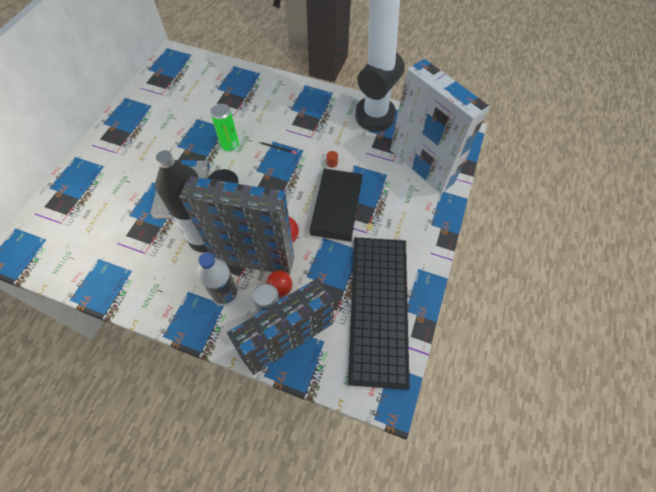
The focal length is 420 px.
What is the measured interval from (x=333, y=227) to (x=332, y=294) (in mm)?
168

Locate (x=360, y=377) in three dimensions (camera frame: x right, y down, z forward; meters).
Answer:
(0.069, 0.278, 0.880)

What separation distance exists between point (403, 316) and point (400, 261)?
0.141m

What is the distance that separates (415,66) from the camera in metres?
0.953

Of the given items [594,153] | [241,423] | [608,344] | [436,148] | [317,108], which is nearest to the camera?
[436,148]

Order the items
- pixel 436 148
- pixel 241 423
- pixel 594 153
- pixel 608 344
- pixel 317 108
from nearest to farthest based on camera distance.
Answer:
1. pixel 436 148
2. pixel 317 108
3. pixel 241 423
4. pixel 608 344
5. pixel 594 153

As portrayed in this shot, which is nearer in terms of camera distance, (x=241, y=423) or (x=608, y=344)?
(x=241, y=423)

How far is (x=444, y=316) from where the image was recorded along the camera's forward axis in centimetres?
160.0

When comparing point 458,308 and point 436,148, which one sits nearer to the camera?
point 436,148

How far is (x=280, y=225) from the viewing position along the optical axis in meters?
0.800

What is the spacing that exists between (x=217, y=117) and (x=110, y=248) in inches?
16.73

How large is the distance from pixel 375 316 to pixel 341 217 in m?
0.263

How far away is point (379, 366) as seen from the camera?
89.5 centimetres

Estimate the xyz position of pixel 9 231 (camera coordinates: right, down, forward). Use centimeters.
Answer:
(-81.0, -3.6, 105.8)

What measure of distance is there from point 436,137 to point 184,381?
46.16 inches

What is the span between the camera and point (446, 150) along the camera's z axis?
100.4 centimetres

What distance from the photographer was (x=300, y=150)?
3.907ft

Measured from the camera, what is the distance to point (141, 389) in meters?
1.463

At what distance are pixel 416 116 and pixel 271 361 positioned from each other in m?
0.670

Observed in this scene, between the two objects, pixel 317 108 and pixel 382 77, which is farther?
pixel 317 108

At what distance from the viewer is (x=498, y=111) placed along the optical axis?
6.916 ft

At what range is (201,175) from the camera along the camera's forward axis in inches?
44.13

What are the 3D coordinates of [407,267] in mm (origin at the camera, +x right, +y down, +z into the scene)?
(196, 53, 1020)
